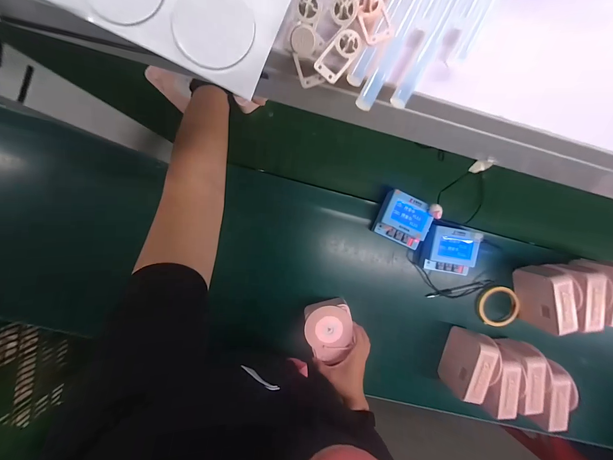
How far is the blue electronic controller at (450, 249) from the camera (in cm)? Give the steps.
Edges: (421, 245), (478, 254)
True size ~ 12.7 cm
Apparent size = sqrt((478 - 421)**2 + (254 - 245)**2) = 58 px
Focal length ~ 260 px
Distance = focal length * true size / apparent size = 260 * 12.7 / 58 = 56.9 cm
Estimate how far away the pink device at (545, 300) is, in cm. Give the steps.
Edges: (545, 266), (545, 331)
True size ~ 13.9 cm
Apparent size = 331 - 266 = 65 px
Distance = focal length * true size / apparent size = 260 * 13.9 / 65 = 55.6 cm
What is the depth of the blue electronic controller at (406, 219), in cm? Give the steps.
Edges: (380, 207), (428, 231)
True size ~ 11.5 cm
Apparent size = sqrt((428 - 380)**2 + (231 - 207)**2) = 54 px
Distance = focal length * true size / apparent size = 260 * 11.5 / 54 = 55.4 cm
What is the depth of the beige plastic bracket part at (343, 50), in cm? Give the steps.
Edges: (357, 32), (323, 77)
True size ~ 2.5 cm
Apparent size = sqrt((357 - 323)**2 + (77 - 32)**2) = 56 px
Distance = focal length * true size / apparent size = 260 * 2.5 / 56 = 11.6 cm
